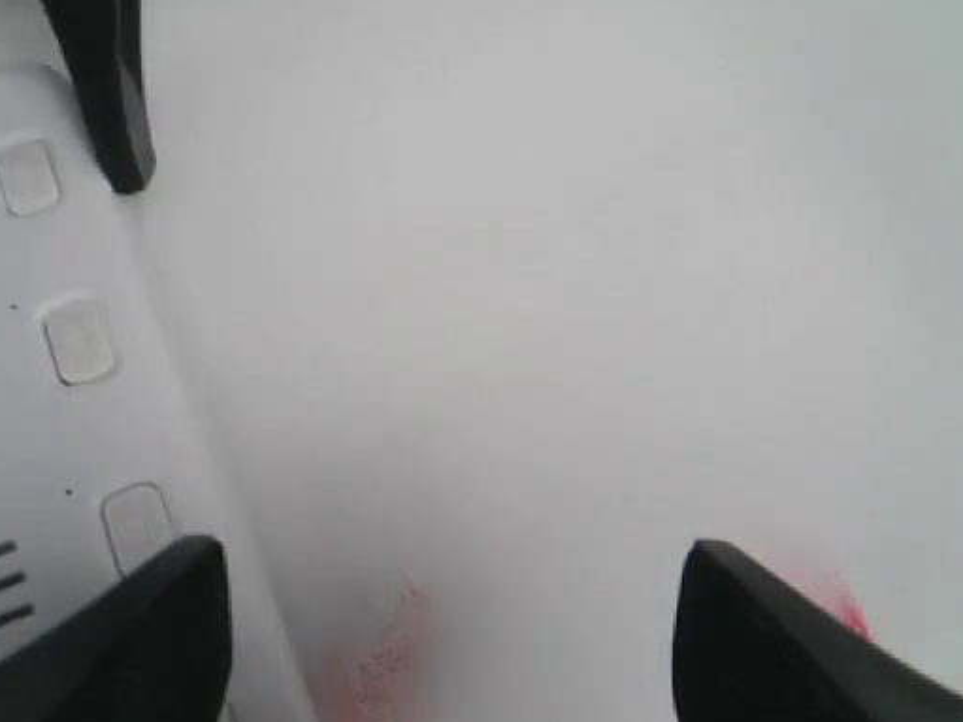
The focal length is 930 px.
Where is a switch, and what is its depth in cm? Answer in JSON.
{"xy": [138, 526], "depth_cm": 17.7}
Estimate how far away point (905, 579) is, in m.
0.199
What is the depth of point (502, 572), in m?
0.200
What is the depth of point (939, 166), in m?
0.231
